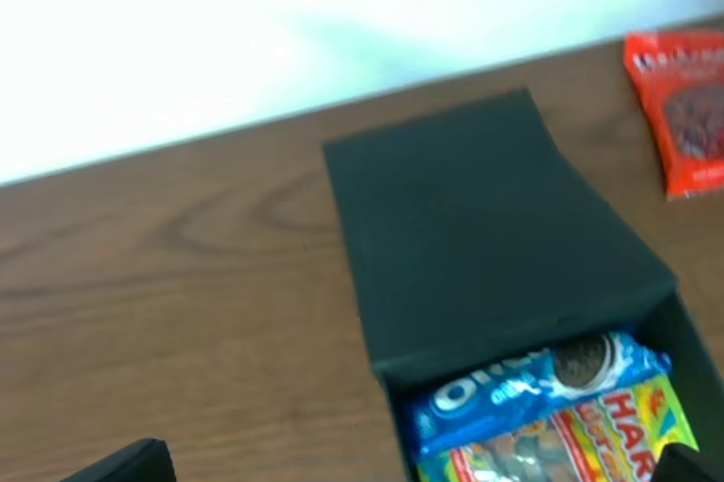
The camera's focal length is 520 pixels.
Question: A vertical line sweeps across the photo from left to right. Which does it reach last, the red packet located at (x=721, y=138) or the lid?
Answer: The red packet.

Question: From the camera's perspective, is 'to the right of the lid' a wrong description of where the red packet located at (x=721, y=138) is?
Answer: No.

